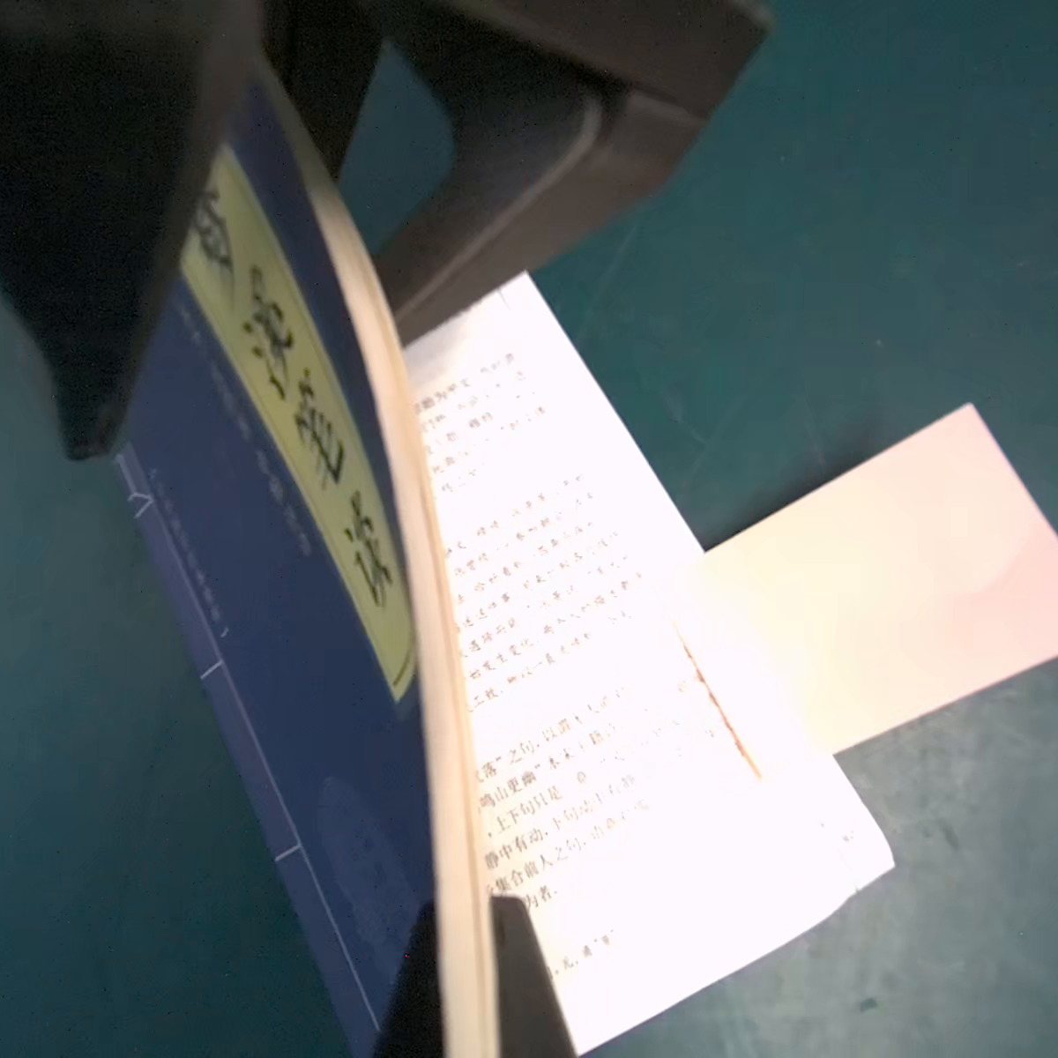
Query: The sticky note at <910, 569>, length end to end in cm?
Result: 8.4 centimeters.
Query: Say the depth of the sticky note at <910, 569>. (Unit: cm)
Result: 14.0 centimeters.
